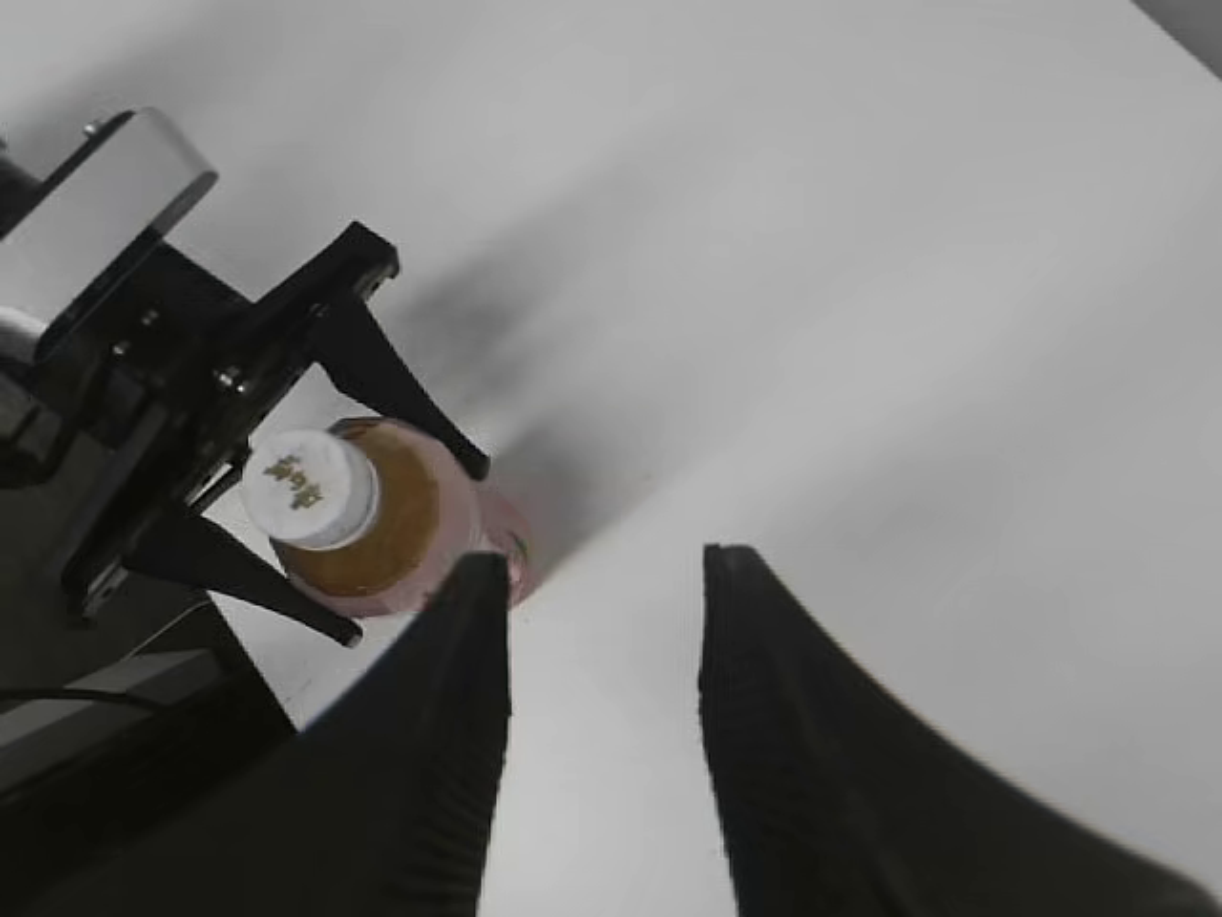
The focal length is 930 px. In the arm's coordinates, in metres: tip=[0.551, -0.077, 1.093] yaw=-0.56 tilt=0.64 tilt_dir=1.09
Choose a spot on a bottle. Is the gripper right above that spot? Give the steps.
Bottle: pixel (411, 516)
Going straight down, the gripper lands at: (631, 625)
Gap right in the image ≈ -0.062 m
Gap up in the image ≈ 0.031 m
Image right, in the arm's axes = (cos(yaw), sin(yaw)) = (cos(-0.56), sin(-0.56)) = (0.847, -0.531)
Image up, in the arm's axes = (-sin(yaw), cos(yaw)) = (0.531, 0.847)
Move = gap right × image right + gap up × image up = -0.062 × (0.847, -0.531) + 0.031 × (0.531, 0.847) = (-0.036, 0.059) m
Goal = tip + move = (0.551, -0.077) + (-0.036, 0.059) = (0.515, -0.018) m
Distance to move = √((-0.036)² + 0.059²) = 0.069 m
Lined up (within 0.02 m)? 0.069 ≥ 0.02, so no
